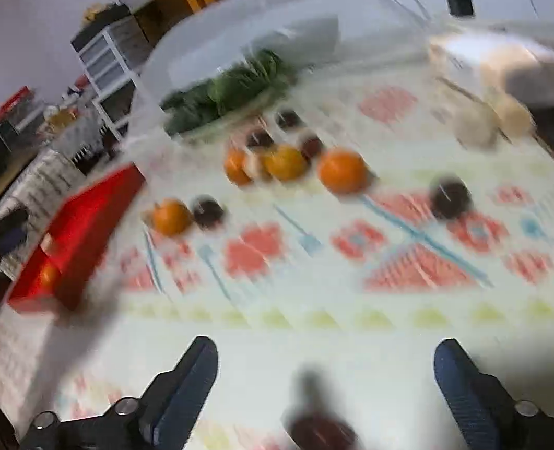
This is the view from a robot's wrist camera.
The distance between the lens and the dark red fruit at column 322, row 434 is 13.1 centimetres.
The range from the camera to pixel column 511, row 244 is 15.5 centimetres.
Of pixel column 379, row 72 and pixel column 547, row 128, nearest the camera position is pixel column 547, row 128.
